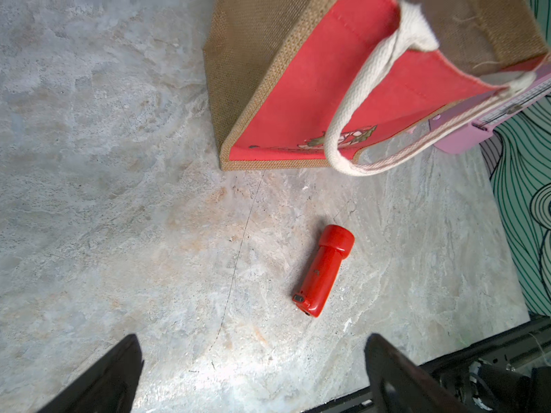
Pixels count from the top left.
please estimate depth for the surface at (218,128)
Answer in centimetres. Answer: Its depth is about 32.1 cm.
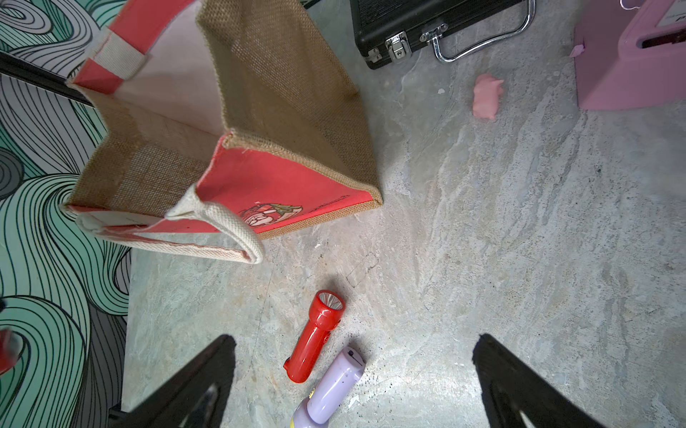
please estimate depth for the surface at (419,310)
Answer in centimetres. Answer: Its depth is about 30.2 cm.
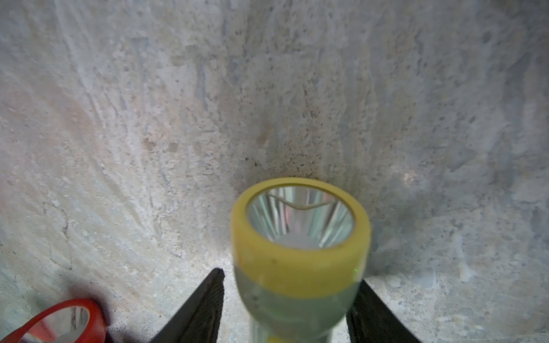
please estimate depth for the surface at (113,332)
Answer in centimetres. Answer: Its depth is about 15.9 cm.
